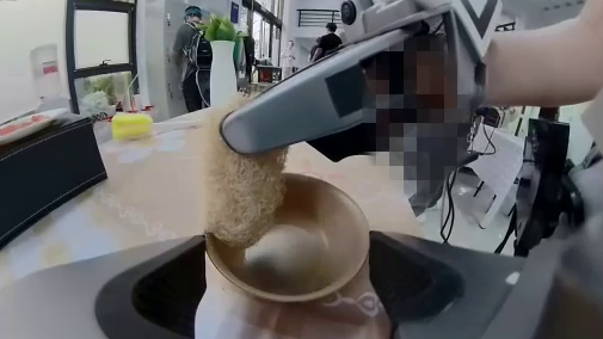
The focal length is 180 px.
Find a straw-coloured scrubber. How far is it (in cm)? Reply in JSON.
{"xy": [244, 195], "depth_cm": 11.8}
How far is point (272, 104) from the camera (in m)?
0.097
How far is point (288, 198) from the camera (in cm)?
16.7
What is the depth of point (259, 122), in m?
0.101
